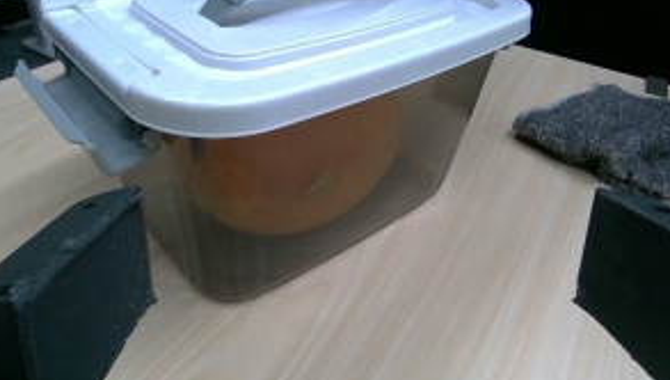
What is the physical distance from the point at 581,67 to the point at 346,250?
420mm

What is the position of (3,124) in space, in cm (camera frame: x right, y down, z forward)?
(-26.4, -5.2, 38.1)

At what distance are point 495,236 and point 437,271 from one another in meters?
0.054

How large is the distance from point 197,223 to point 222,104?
73 mm

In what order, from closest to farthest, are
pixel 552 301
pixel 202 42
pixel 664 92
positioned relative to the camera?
1. pixel 202 42
2. pixel 552 301
3. pixel 664 92

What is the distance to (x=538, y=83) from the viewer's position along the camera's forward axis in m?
0.521

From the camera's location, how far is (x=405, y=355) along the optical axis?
25.2cm

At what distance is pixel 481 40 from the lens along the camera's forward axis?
25.4 cm

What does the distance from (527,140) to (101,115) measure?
0.343m

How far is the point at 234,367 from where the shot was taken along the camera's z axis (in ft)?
0.780

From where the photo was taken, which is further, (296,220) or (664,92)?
(664,92)

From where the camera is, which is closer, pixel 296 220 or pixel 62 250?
pixel 62 250

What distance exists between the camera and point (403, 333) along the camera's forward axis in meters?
0.262

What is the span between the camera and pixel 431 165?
31.9cm

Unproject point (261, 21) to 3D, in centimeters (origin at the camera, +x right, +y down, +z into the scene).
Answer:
(-3.4, -7.8, 22.8)

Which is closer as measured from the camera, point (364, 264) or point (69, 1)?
point (69, 1)

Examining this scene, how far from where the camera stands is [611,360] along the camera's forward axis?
26.1cm

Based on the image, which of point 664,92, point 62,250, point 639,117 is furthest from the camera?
point 664,92

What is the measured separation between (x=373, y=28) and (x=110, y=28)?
0.121 m

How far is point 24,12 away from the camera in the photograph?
2.104 m

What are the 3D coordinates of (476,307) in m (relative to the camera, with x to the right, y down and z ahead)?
(0.079, 0.065, 0.280)

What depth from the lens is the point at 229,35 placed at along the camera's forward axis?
8.40 inches

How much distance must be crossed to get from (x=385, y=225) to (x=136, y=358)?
164 mm
